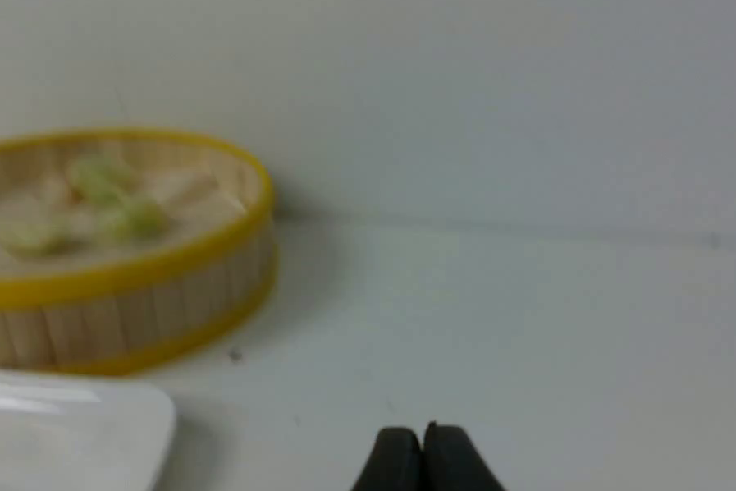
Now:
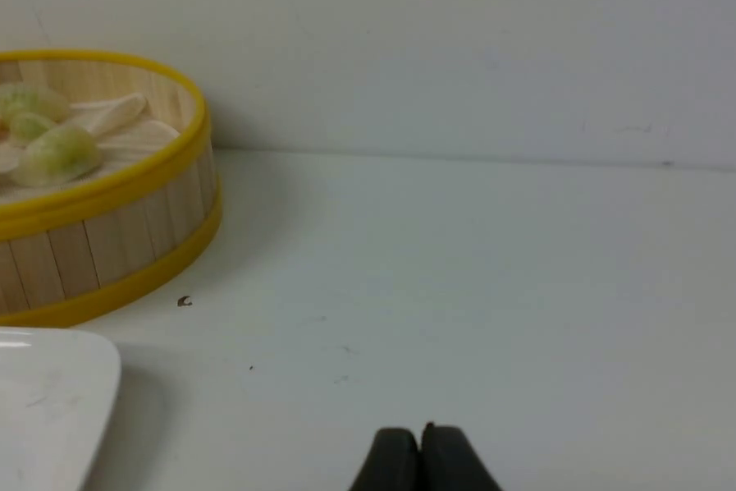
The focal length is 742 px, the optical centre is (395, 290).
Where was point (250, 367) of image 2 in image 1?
[295, 424]
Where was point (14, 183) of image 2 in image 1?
[87, 248]
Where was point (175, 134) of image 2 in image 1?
[239, 207]
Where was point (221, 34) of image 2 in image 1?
[282, 114]
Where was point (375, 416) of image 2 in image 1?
out of view
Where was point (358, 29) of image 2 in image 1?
[410, 110]
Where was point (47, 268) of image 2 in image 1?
[111, 324]
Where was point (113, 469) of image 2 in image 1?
out of view
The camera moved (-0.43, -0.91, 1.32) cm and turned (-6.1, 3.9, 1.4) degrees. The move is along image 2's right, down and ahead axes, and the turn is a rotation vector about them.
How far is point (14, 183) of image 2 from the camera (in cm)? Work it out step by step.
In image 1: (87, 248)
Lens distortion: small
With the camera's turn undone = (87, 248) rotated by (6.1, -3.9, -1.4) degrees = (20, 174)
Parallax in y = 174 - 183 = -9 px, too small to triangulate
Depth ≈ 46.6 cm
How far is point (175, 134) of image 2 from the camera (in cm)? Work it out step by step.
In image 1: (239, 207)
Lens distortion: small
With the camera's turn undone = (239, 207) rotated by (6.1, -3.9, -1.4) degrees = (179, 128)
Parallax in y = 128 - 134 = -6 px, too small to triangulate
Depth ≈ 53.4 cm
